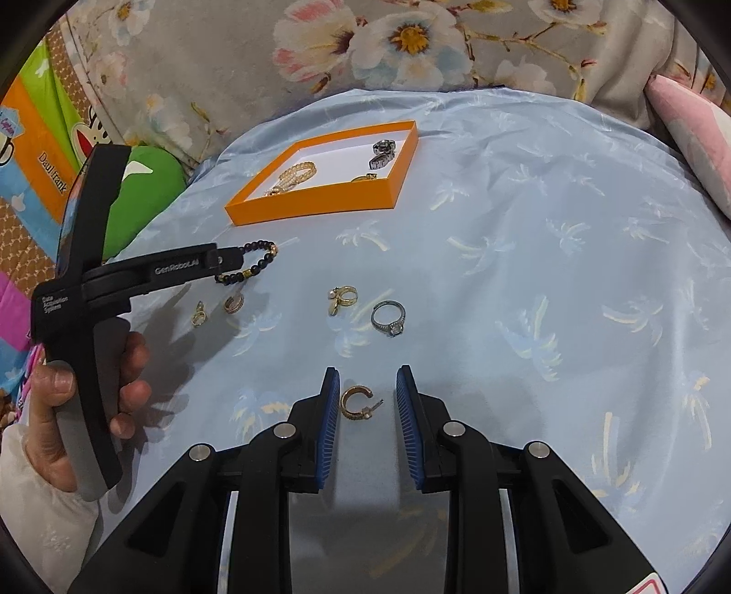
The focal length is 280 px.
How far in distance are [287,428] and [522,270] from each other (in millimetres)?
164

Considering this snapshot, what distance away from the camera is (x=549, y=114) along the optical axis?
0.300 meters

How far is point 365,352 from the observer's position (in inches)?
6.15

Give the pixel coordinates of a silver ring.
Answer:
(389, 315)

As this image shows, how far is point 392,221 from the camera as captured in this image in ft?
0.775

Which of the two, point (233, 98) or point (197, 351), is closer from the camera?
point (197, 351)

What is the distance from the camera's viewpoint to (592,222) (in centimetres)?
18.0

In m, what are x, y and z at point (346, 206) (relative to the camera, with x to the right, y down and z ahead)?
(-0.020, -0.097, 0.261)

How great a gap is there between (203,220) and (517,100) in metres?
0.574

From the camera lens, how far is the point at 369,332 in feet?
0.538

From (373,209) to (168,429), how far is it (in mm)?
254

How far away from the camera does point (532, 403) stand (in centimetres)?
11.2

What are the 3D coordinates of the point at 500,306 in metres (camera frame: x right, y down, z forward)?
(0.077, 0.000, 0.151)

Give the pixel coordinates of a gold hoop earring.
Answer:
(357,402)

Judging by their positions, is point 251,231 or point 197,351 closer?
point 197,351

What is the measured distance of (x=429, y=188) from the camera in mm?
260

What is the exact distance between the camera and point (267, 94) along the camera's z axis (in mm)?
438

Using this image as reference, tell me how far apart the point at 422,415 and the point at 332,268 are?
5.84 inches
